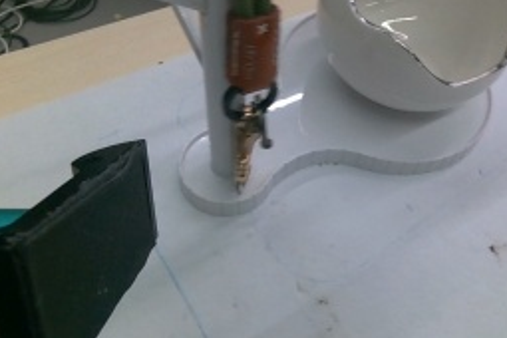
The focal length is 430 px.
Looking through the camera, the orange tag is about 6.5 inches away.
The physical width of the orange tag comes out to 0.8 inches.
